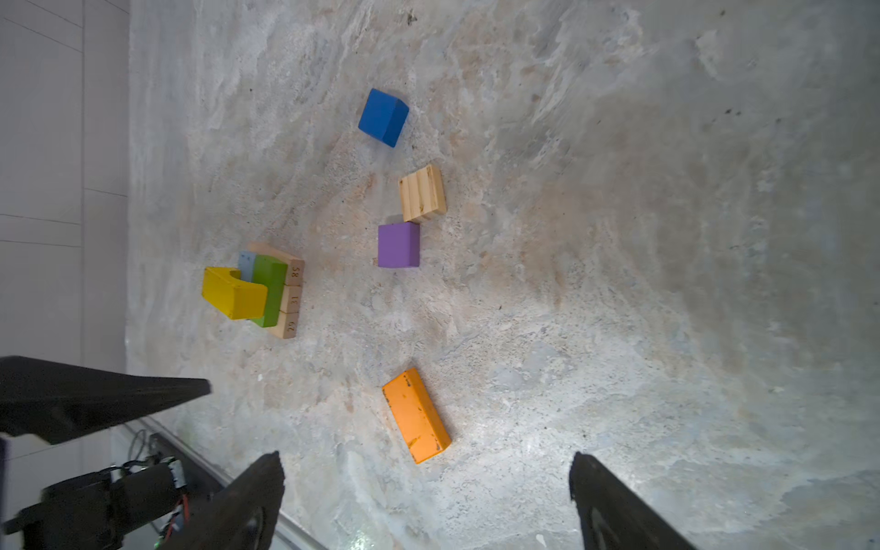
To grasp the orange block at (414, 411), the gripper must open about 3.1 cm.
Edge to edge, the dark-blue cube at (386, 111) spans 3.3 cm.
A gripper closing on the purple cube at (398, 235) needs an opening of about 3.2 cm.
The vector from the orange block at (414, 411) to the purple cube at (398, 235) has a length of 12.1 cm.
